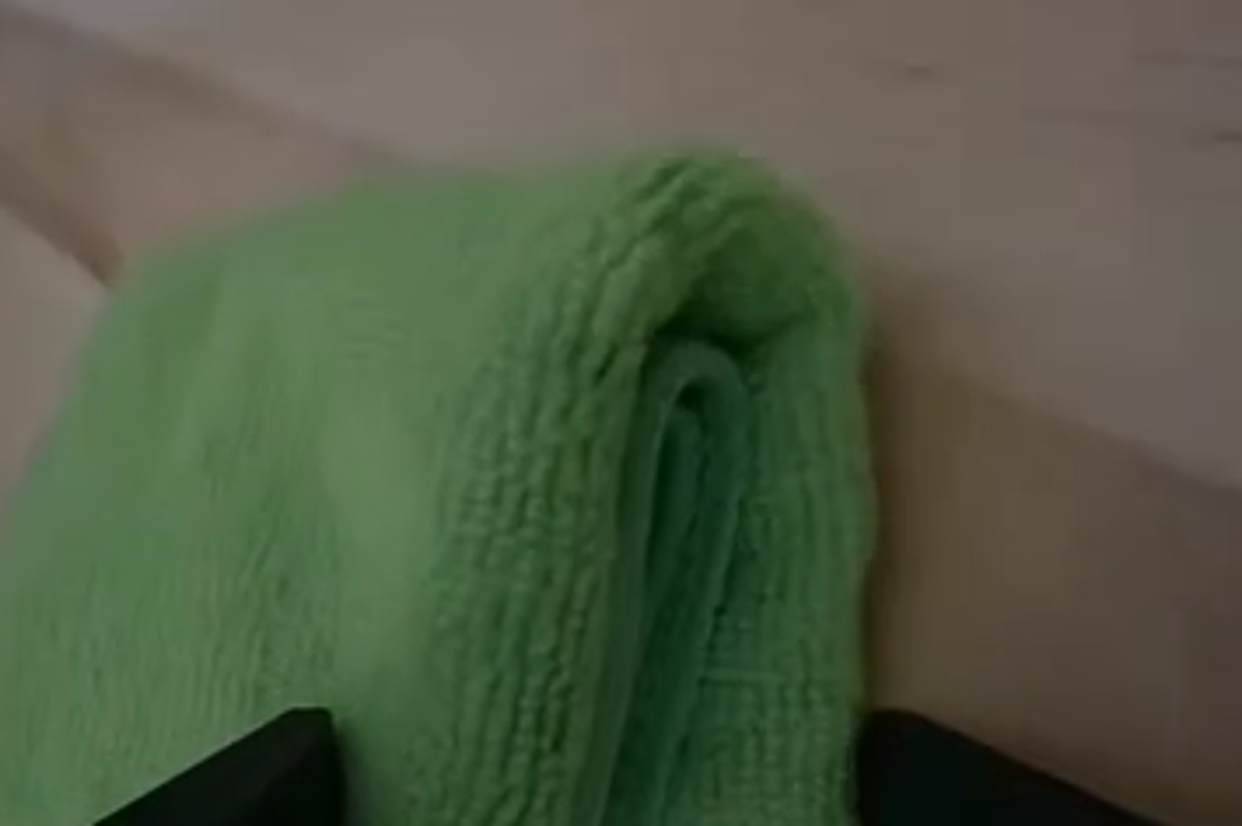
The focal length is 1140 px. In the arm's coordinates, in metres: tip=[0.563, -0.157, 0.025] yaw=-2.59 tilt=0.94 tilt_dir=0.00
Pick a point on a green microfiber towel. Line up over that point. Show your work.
Green microfiber towel: at (449, 491)
Spot straight below the gripper: (628, 773)
Gap right in the image ≈ 0.000 m
Gap up in the image ≈ 0.026 m
Image right, in the arm's axes = (cos(yaw), sin(yaw)) = (cos(-2.59), sin(-2.59)) = (-0.852, -0.524)
Image up, in the arm's axes = (-sin(yaw), cos(yaw)) = (0.524, -0.852)
Move = gap right × image right + gap up × image up = 0.000 × (-0.852, -0.524) + 0.026 × (0.524, -0.852) = (0.014, -0.022) m
New position = tip + move = (0.563, -0.157) + (0.014, -0.022) = (0.577, -0.179) m
Length of the move = √(0.014² + (-0.022)²) = 0.026 m
Lined up already (within 0.02 m)? 0.026 ≥ 0.02, so no
